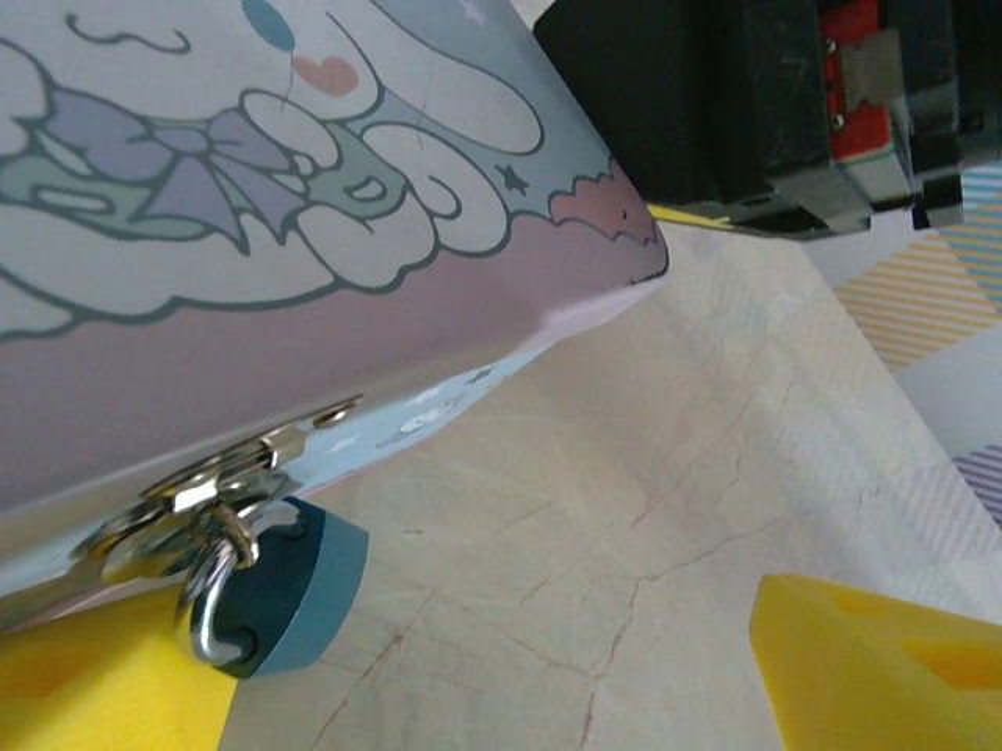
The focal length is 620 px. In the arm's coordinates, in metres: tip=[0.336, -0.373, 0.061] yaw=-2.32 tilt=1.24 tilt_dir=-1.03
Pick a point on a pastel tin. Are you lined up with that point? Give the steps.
Pastel tin: at (237, 282)
Where the gripper would land if lowered straight down: (364, 667)
Gap right in the picture ≈ -0.053 m
Gap up in the picture ≈ 0.009 m
Picture right, in the arm's axes = (cos(yaw), sin(yaw)) = (cos(-2.32), sin(-2.32)) = (-0.681, -0.732)
Picture up, in the arm's axes = (-sin(yaw), cos(yaw)) = (0.732, -0.681)
Move = gap right × picture right + gap up × picture up = -0.053 × (-0.681, -0.732) + 0.009 × (0.732, -0.681) = (0.043, 0.033) m
Target = tip + move = (0.336, -0.373) + (0.043, 0.033) = (0.379, -0.340) m
Distance to move = √(0.043² + 0.033²) = 0.054 m
Lined up (within 0.02 m)? 0.054 ≥ 0.02, so no
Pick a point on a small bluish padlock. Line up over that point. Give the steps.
Small bluish padlock: at (284, 587)
Where the gripper would land if lowered straight down: (364, 667)
Gap right in the picture ≈ -0.028 m
Gap up in the picture ≈ 0.002 m
Picture right, in the arm's axes = (cos(yaw), sin(yaw)) = (cos(-2.32), sin(-2.32)) = (-0.681, -0.732)
Picture up, in the arm's axes = (-sin(yaw), cos(yaw)) = (0.732, -0.681)
Move = gap right × picture right + gap up × picture up = -0.028 × (-0.681, -0.732) + 0.002 × (0.732, -0.681) = (0.021, 0.019) m
Target = tip + move = (0.336, -0.373) + (0.021, 0.019) = (0.357, -0.354) m
Distance to move = √(0.021² + 0.019²) = 0.028 m
Lined up to begin with (within 0.02 m)? 0.028 ≥ 0.02, so no
